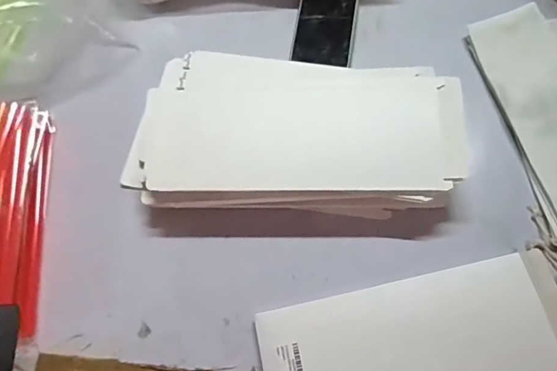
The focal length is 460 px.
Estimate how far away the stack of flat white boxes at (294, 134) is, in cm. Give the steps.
Edges: (132, 140), (468, 158)
Physical size ≈ 38.4 cm
Apparent size = √((468 − 132)² + (158 − 140)²) = 336 px
Distance from the camera = focal length × physical size / apparent size = 460 × 38.4 / 336 = 52.6 cm
